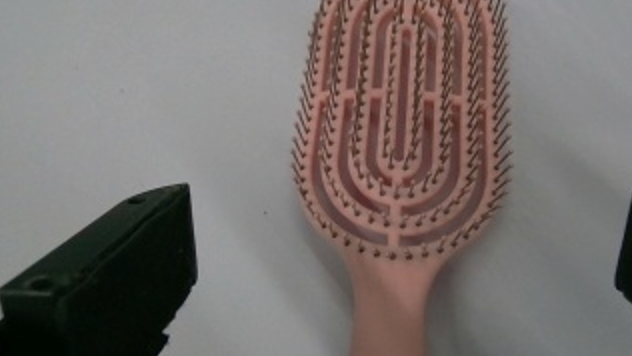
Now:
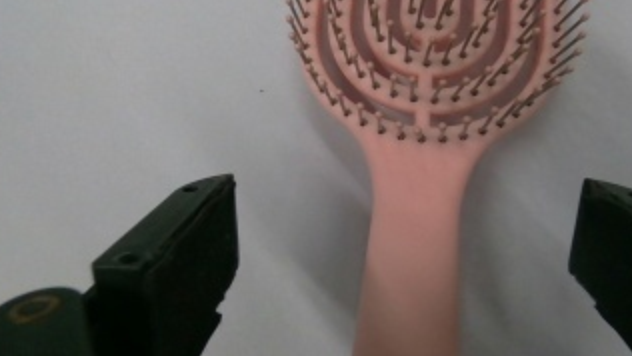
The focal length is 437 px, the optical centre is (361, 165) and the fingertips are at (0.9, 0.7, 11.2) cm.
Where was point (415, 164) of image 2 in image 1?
[387, 276]
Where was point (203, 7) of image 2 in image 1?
[220, 148]
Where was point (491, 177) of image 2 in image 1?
[449, 287]
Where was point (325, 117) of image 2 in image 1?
[316, 238]
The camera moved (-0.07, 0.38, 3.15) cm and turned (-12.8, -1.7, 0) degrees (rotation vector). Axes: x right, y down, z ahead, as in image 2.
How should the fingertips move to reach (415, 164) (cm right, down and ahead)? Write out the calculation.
Match in image 1: (387, 276)
Lens distortion: small
Without the rotation = (387, 276) rotated by (12.8, 1.7, 0) degrees = (399, 176)
Shift in x = 399 − 415 = -16 px
Pixels from centre = 399 − 361 = 38 px
Depth = (focal length × move right − pixels from centre × move ahead) / shift = (437 × (-0.07) − 38 × 3.15) / (-16) = (-30.59 − 119.7) / (-16) = -150.29 / (-16) = 9.4 cm
Right of the camera = (x − centre x) × depth / focal length = (415 − 361) × 9.4 / 437 = 1.2 cm
Down from the camera = (y − centre y) × depth / focal length = (164 − 165) × 9.4 / 437 = 0.0 cm
From the fingertips = (right, down, depth) − fingertips = (1.2, 0.0, 9.4) − (0.9, 0.7, 11.2) = (0.3, -0.7, -1.8) cm
If I closed now, would that point be between the fingertips? maybe
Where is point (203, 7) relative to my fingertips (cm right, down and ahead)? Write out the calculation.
Match in image 1: (220, 148)
Lens distortion: small
Without the rotation = (220, 148) rotated by (12.8, 1.7, 0) degrees = (230, 48)
Shift in y = 48 − 7 = 41 px
Pixels from centre = 48 − 165 = -117 px
Depth = (focal length × move down − pixels from centre × move ahead) / shift = (437 × 0.38 − (-117) × 3.15) / 41 = (166.06 − (-368.55)) / 41 = 534.61 / 41 = 13.0 cm
Right of the camera = (x − centre x) × depth / focal length = (203 − 361) × 13.0 / 437 = -4.7 cm
Down from the camera = (y − centre y) × depth / focal length = (7 − 165) × 13.0 / 437 = -4.7 cm
From the fingertips = (right, down, depth) − fingertips = (-4.7, -4.7, 13.0) − (0.9, 0.7, 11.2) = (-5.6, -5.4, 1.8) cm
If I closed now, would that point be between the fingertips? no
